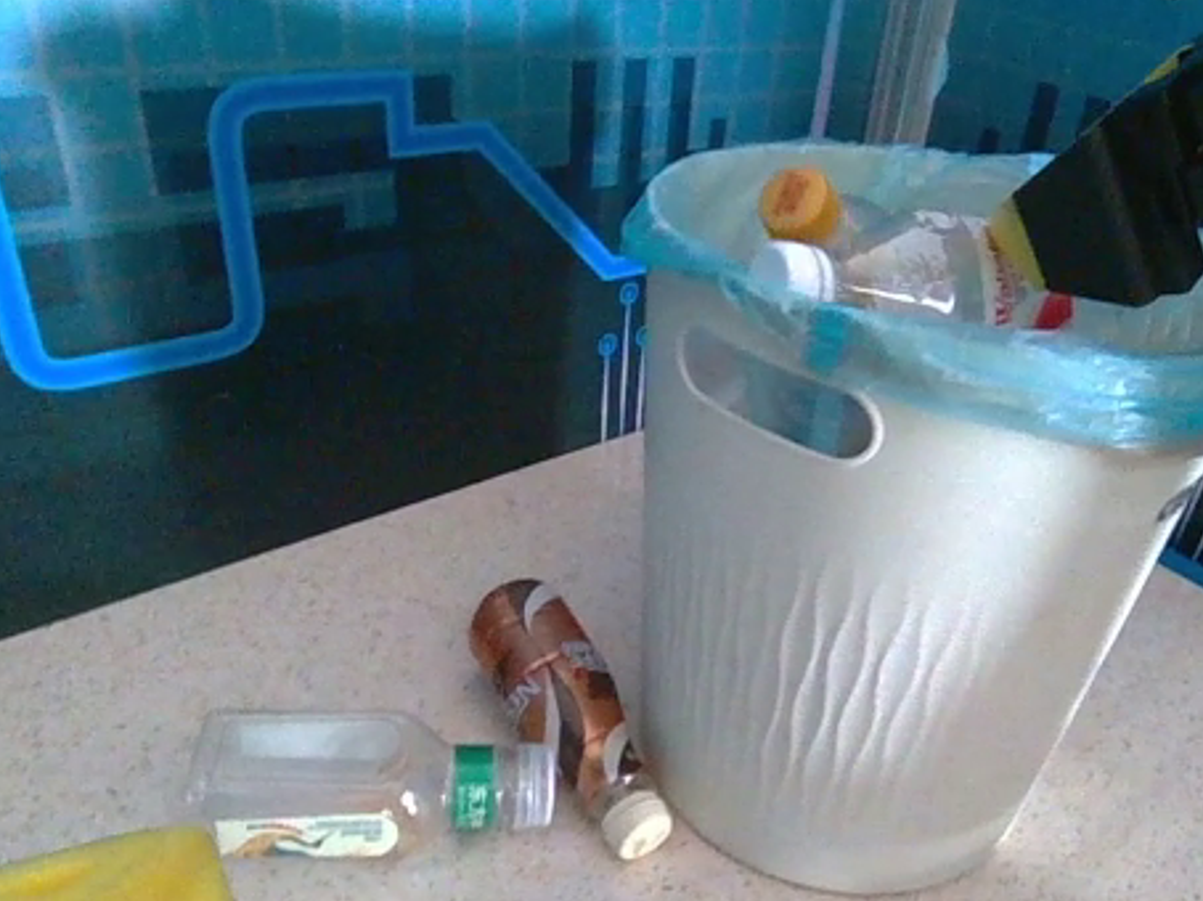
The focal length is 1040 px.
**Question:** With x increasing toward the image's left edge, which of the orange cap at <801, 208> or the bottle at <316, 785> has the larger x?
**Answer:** The bottle.

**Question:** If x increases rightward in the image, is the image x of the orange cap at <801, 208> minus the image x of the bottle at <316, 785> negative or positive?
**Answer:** Positive.

